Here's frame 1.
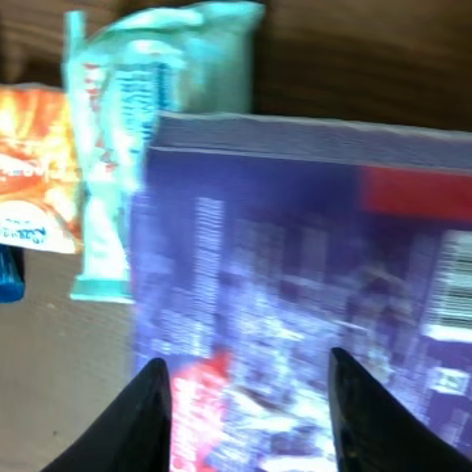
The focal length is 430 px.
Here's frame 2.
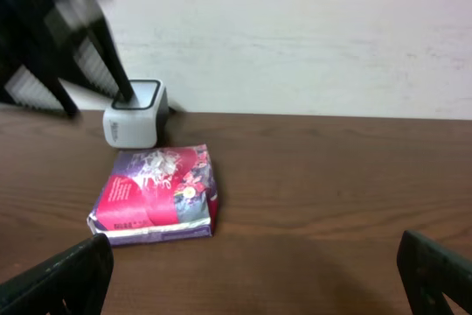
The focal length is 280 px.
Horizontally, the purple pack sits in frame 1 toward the right.
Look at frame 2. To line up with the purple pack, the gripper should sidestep left.
